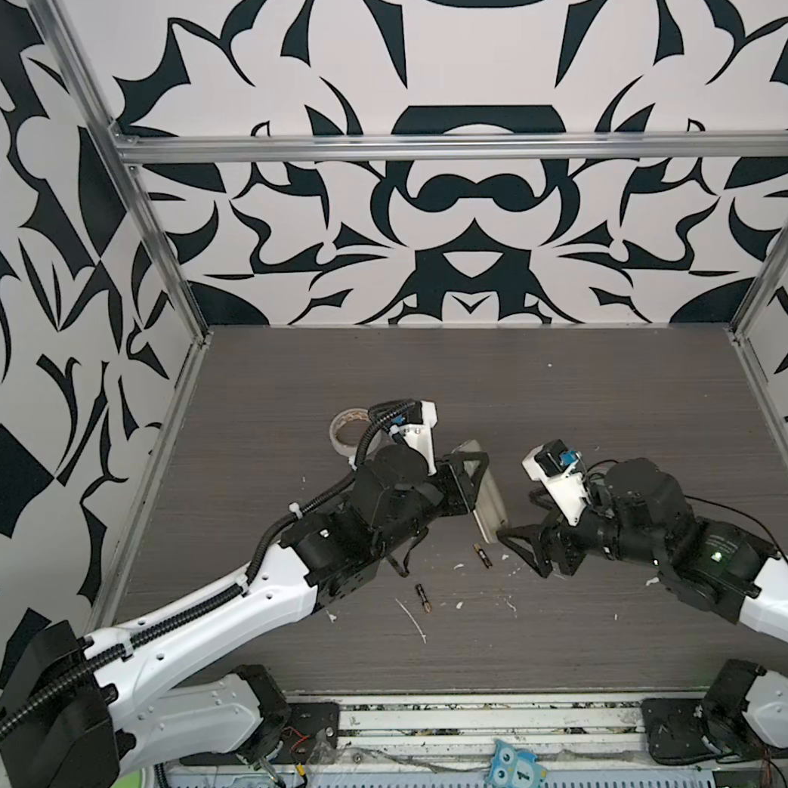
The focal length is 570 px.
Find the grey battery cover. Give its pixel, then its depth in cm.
(361, 665), 81.4 cm
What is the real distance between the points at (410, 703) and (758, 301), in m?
1.013
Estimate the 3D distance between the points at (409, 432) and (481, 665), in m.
0.379
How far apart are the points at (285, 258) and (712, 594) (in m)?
0.949
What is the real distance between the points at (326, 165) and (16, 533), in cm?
71.4
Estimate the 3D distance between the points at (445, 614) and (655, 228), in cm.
80.0
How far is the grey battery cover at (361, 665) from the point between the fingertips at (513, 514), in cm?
31.9
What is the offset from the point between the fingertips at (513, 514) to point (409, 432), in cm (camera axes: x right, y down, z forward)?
-13.0, -11.1, -6.0
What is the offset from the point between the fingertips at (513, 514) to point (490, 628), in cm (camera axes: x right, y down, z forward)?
-2.1, 19.1, 10.7
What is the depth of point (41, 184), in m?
0.801
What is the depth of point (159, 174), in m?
0.995
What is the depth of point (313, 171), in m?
0.994
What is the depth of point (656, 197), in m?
1.051
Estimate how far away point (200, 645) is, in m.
0.456
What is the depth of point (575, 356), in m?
1.255
